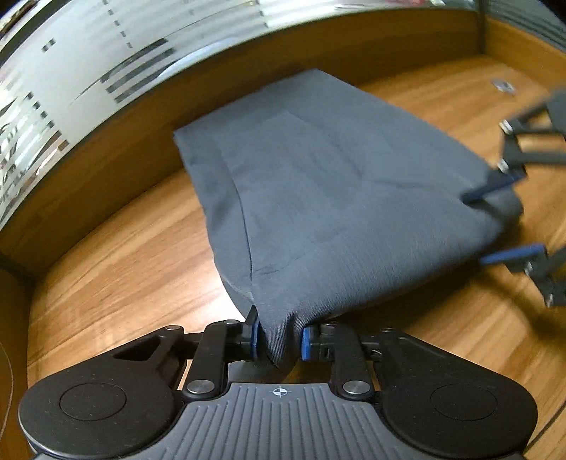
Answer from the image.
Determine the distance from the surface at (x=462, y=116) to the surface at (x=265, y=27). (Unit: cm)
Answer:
28.0 cm
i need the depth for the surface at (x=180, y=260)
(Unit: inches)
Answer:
9.3 in
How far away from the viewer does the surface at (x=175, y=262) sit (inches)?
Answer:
9.3 in
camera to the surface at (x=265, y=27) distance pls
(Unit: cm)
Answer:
27.5 cm
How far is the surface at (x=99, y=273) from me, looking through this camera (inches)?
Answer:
10.5 in
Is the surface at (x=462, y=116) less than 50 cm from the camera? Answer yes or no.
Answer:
yes
